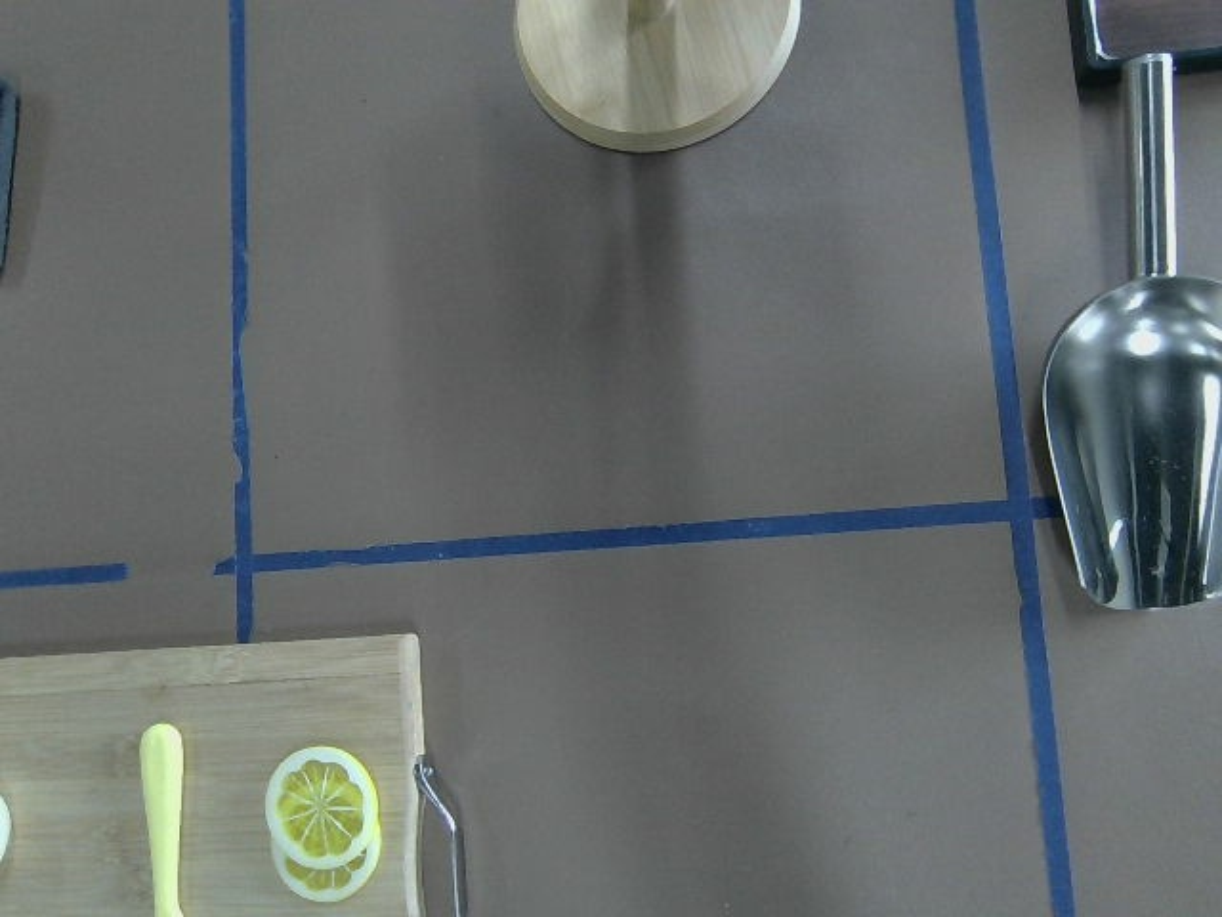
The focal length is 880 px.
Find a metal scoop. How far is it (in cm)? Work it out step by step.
Position in the image: (1135, 363)
Edge pixels: (1132, 62), (1132, 608)
Span in pixels = 608 - 62 = 546 px
Actual span ≈ 23.8 cm
Depth = focal length · actual span / span in pixels = 880 · 23.8 / 546 = 38.4 cm
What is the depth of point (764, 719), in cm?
43.0
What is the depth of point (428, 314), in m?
0.479
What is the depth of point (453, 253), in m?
0.480
